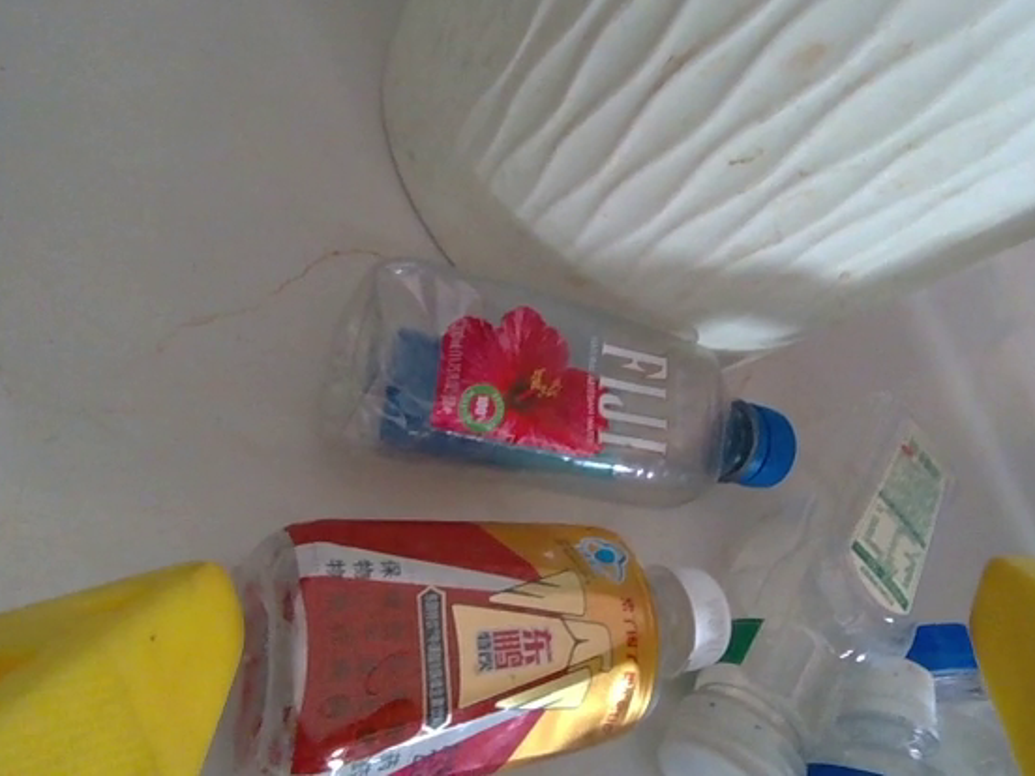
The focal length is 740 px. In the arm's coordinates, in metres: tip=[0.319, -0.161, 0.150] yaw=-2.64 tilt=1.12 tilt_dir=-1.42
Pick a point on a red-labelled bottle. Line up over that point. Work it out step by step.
Red-labelled bottle: at (460, 645)
Where the gripper would land: (386, 666)
Gap right in the image: about 0.016 m
Gap up in the image: about 0.005 m
Image right, in the arm's axes = (cos(yaw), sin(yaw)) = (cos(-2.64), sin(-2.64)) = (-0.877, -0.481)
Image up, in the arm's axes = (-sin(yaw), cos(yaw)) = (0.481, -0.877)
Move = gap right * image right + gap up * image up = 0.016 * (-0.877, -0.481) + 0.005 * (0.481, -0.877) = (-0.012, -0.012) m
New position = tip + move = (0.319, -0.161) + (-0.012, -0.012) = (0.307, -0.173) m
Length of the move = sqrt((-0.012)^2 + (-0.012)^2) = 0.017 m
Lined up before the move (within 0.02 m)? 0.017 < 0.02, so yes
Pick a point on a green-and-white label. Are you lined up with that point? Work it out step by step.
Green-and-white label: at (872, 533)
Where the gripper would land: (386, 666)
Gap right in the image: about 0.163 m
Gap up in the image: about 0.052 m
Image right, in the arm's axes = (cos(yaw), sin(yaw)) = (cos(-2.64), sin(-2.64)) = (-0.877, -0.481)
Image up, in the arm's axes = (-sin(yaw), cos(yaw)) = (0.481, -0.877)
Move = gap right * image right + gap up * image up = 0.163 * (-0.877, -0.481) + 0.052 * (0.481, -0.877) = (-0.118, -0.124) m
New position = tip + move = (0.319, -0.161) + (-0.118, -0.124) = (0.201, -0.285) m
Length of the move = sqrt((-0.118)^2 + (-0.124)^2) = 0.171 m
Lined up (within 0.02 m)? 0.171 >= 0.02, so no
